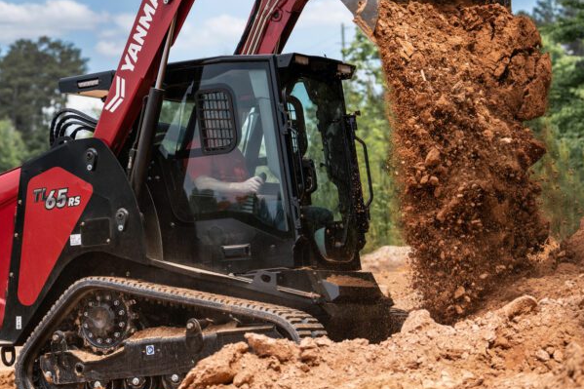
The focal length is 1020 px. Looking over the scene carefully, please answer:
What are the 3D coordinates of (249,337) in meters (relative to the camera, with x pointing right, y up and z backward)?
(-0.27, -0.88, -6.31)

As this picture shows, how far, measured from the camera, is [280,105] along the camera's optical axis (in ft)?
22.3

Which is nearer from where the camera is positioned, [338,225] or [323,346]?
[323,346]

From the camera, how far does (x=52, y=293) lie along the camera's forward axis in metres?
7.63

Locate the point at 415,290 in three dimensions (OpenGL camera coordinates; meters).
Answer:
(0.86, -0.66, -7.11)

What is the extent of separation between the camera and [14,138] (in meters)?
69.7

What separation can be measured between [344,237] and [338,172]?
0.49m

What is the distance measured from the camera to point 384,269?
48.8ft

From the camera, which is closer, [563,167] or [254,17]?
[254,17]

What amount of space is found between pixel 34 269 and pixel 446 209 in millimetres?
3184

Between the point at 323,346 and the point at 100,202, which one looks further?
the point at 100,202

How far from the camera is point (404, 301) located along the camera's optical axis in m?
8.96

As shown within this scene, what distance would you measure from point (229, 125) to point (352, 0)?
1.22 meters

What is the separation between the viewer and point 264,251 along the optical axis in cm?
694

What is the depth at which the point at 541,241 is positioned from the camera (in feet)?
23.5

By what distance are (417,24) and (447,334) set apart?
2.08 m

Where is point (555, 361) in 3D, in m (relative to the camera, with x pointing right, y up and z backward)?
(1.39, -0.88, -5.43)

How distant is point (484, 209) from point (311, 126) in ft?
4.67

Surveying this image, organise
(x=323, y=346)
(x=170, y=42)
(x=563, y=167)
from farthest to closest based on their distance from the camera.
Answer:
(x=563, y=167) > (x=170, y=42) > (x=323, y=346)

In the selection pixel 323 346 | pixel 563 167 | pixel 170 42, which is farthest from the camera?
pixel 563 167

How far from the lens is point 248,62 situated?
6.95 metres

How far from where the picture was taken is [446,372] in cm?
555

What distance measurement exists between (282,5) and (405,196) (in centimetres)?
224
